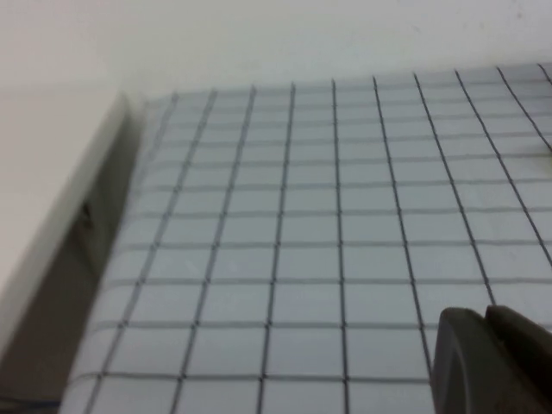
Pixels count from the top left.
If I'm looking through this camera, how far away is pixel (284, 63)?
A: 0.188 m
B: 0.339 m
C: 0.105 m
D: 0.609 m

D

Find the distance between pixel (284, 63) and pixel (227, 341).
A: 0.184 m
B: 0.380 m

B

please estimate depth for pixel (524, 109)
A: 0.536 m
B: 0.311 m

A

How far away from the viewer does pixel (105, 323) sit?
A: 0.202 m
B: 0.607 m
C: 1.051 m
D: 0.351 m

D

